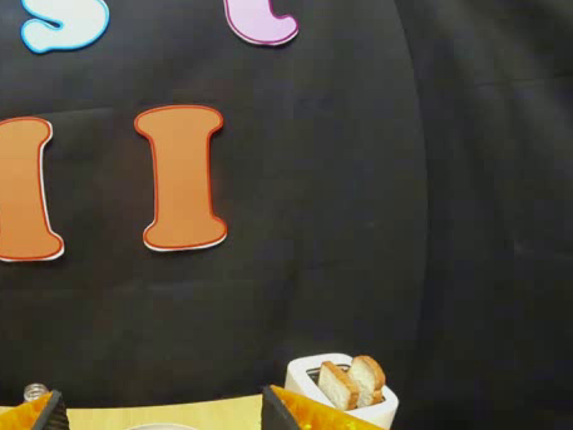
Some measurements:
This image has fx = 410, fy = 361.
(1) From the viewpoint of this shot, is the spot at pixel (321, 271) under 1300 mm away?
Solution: Yes
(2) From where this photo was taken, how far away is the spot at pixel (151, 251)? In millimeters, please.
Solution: 720 mm
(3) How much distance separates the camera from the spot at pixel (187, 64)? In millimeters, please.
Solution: 705 mm
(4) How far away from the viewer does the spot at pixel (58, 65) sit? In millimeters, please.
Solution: 617 mm
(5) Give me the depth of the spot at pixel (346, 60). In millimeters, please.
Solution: 819 mm
